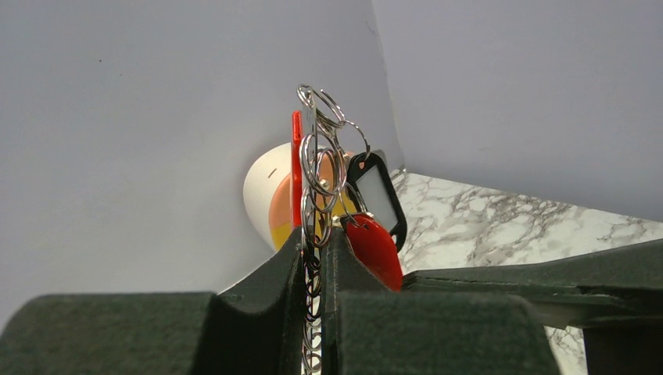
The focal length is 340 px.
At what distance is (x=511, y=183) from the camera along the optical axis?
81.3 cm

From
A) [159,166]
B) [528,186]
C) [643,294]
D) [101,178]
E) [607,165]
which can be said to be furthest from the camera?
[528,186]

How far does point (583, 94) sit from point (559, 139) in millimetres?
99

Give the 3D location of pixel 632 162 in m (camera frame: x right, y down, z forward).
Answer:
(0.543, -0.054, 0.611)

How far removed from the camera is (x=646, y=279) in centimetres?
8.5

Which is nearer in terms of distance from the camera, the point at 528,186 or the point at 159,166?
the point at 159,166

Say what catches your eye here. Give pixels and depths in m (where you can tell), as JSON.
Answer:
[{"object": "red-headed key", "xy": [376, 251], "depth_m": 0.124}, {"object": "dark-headed key", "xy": [378, 195], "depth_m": 0.140}, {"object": "keyring", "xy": [319, 159]}]

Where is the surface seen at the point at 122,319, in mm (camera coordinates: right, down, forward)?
(-20, 12, 32)

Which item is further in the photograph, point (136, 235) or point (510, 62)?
point (510, 62)

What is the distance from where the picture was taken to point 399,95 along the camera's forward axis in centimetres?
93.4

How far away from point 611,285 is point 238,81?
2.189 ft

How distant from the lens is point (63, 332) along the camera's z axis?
0.031m

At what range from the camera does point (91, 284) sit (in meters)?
0.574

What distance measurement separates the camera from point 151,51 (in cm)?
54.6

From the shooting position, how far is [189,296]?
0.033 m

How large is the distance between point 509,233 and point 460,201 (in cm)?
15.6

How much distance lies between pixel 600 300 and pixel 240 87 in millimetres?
666

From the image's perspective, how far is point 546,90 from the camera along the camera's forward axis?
65.8 centimetres
